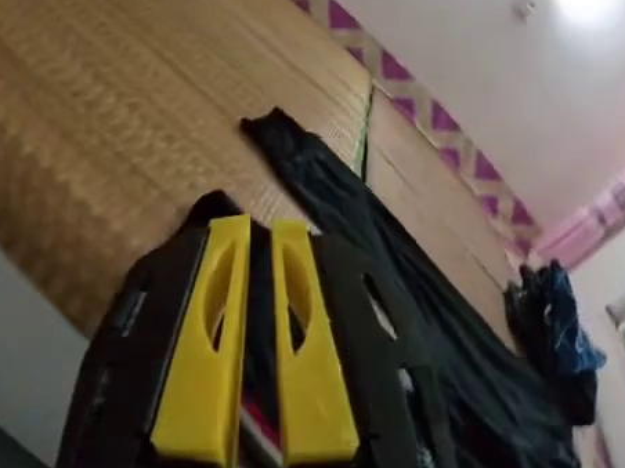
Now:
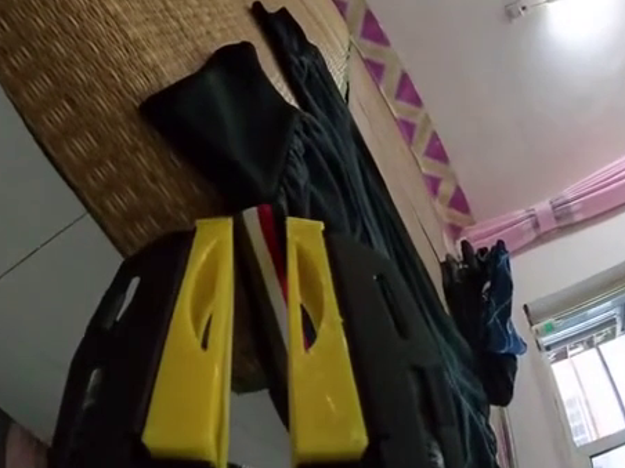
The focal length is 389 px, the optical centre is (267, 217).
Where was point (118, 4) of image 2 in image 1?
[99, 198]
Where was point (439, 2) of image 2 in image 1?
[449, 23]
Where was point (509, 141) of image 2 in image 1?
[555, 141]
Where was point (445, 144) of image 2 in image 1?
[493, 161]
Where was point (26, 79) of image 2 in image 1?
[43, 280]
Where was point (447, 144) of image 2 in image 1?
[495, 160]
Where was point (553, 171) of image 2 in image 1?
[607, 158]
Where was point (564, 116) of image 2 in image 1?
[603, 100]
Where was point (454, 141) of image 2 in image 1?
[501, 156]
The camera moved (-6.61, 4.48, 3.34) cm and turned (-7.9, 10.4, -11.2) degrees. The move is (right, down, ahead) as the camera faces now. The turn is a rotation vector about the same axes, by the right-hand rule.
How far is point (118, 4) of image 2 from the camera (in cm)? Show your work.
Same point in image 1: (99, 198)
Lens distortion: too large to triangulate
Depth ≈ 18.5 cm
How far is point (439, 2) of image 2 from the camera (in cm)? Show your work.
Same point in image 1: (449, 23)
Lens distortion: too large to triangulate
Depth ≈ 175.3 cm
